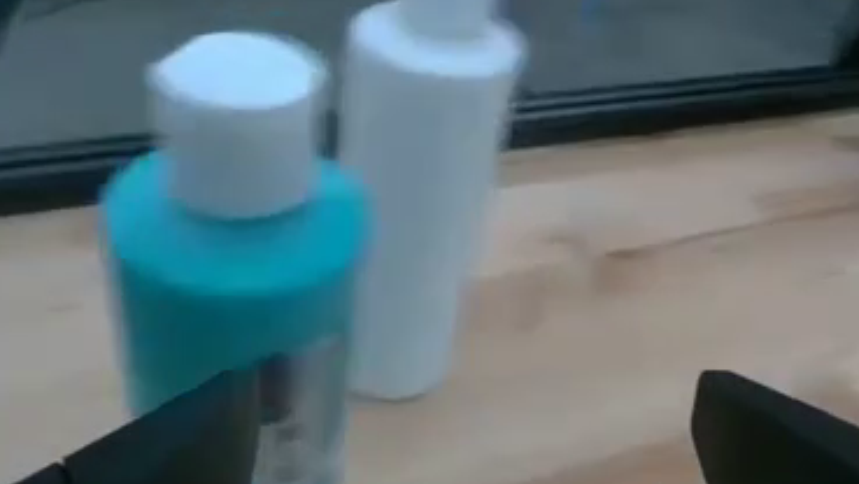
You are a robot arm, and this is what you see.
**Question:** If the arm drove the camera straight at either of the white cap at [240, 82] or the white bottle at [436, 57] at the same speed, which would leave more time to stop before impact?
**Answer:** the white bottle

**Question:** If columns are counted from the image's right edge, is the white bottle at [436, 57]'s column number minus the white cap at [240, 82]'s positive or negative?
**Answer:** negative

**Question:** If a gradient fades the image to black at its top edge, which of the white bottle at [436, 57] or the small blue bottle at [236, 217] would be dimmed more?
**Answer:** the white bottle

**Question:** Suppose you skip the white bottle at [436, 57] except when it is nearer the camera than the small blue bottle at [236, 217]. Do you skip the white bottle at [436, 57]?
**Answer:** yes

**Question:** If this photo were mirrored by mistake, on which side of the small blue bottle at [236, 217] would the white bottle at [436, 57] appear, left or right?
**Answer:** left

